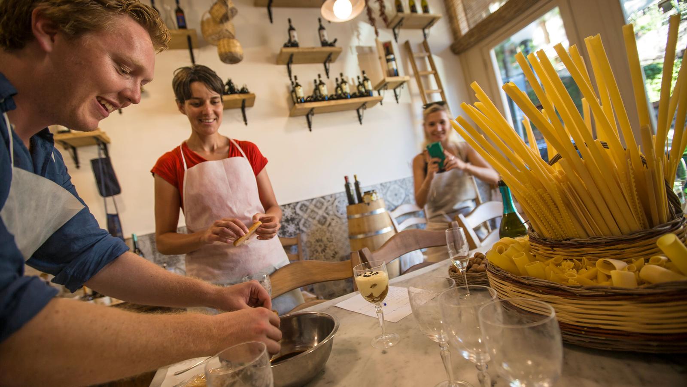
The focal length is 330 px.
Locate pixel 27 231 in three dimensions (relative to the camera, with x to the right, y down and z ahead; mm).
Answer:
(-685, 82, 708)

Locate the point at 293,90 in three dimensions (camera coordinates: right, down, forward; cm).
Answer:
(-49, -100, 319)

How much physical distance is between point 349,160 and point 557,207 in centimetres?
281

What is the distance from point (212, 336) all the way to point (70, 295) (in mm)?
2398

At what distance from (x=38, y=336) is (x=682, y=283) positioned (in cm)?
96

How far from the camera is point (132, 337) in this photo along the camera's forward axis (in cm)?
57

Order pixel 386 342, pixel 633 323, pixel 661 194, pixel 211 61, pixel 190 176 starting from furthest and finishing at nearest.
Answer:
1. pixel 211 61
2. pixel 190 176
3. pixel 386 342
4. pixel 661 194
5. pixel 633 323

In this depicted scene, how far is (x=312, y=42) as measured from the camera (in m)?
3.42

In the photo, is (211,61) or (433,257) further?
(211,61)

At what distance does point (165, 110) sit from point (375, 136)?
2.06 meters

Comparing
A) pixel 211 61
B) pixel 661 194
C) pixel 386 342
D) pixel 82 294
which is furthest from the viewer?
pixel 211 61

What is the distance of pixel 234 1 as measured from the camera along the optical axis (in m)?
3.16

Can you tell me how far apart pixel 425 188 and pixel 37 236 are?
231cm

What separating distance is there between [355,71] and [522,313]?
341cm

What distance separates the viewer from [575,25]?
2910mm

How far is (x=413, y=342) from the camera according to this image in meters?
0.77

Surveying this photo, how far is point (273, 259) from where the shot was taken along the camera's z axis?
72.2 inches

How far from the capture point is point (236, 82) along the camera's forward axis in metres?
3.12

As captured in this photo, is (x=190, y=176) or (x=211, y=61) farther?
(x=211, y=61)

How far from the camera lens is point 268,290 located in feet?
3.51

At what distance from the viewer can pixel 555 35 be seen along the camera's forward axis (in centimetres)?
313

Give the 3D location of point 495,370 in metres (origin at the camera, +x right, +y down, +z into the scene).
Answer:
(0.28, 0.33, 0.61)

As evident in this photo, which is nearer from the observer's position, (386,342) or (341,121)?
(386,342)
